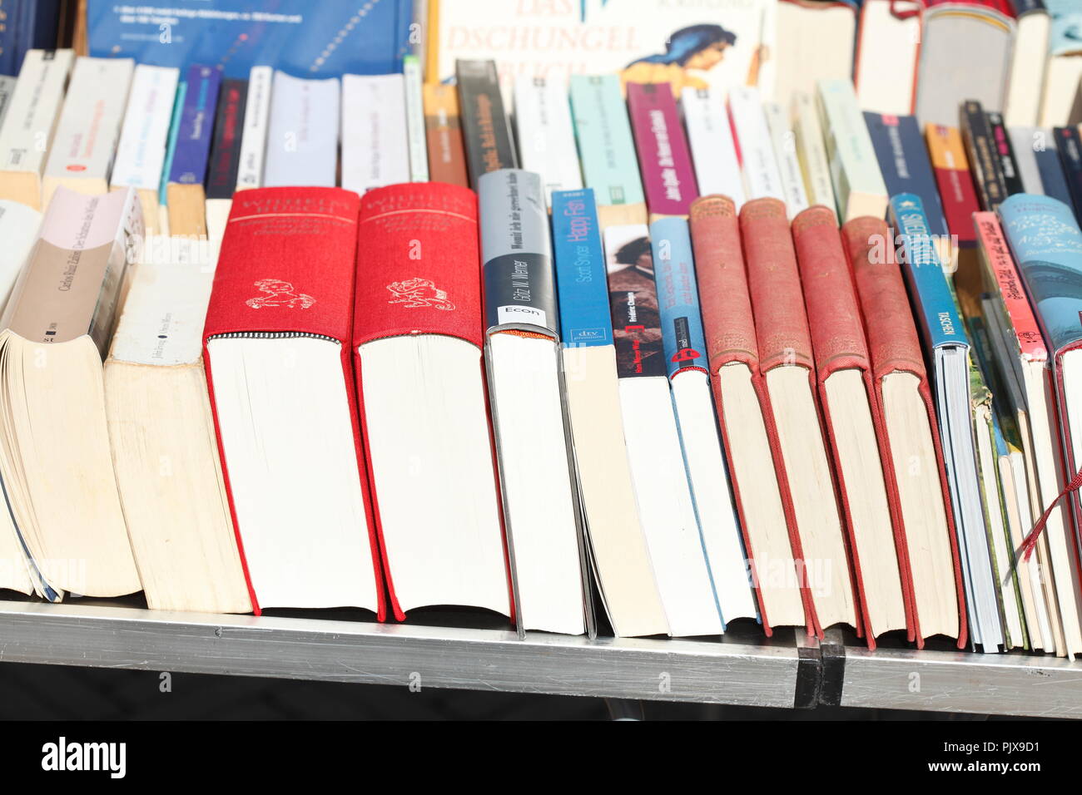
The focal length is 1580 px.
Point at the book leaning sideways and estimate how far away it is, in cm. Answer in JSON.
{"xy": [949, 408], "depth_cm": 71.6}
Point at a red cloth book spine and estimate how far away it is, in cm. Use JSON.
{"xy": [779, 338], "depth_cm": 73.0}
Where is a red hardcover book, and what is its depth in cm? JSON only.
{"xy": [854, 425], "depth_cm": 71.3}
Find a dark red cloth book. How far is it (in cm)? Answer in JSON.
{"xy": [288, 298], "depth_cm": 71.4}
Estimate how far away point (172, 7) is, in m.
0.932
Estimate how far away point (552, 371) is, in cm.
71.2
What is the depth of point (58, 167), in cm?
82.6
